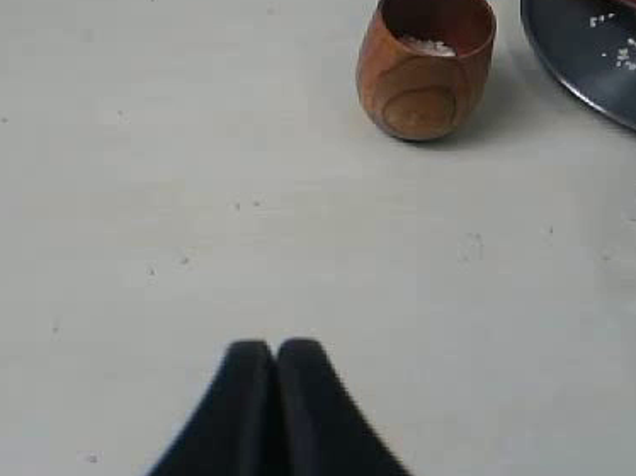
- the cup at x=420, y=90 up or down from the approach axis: down
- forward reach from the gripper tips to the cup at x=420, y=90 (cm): 34
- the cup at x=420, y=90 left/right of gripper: right
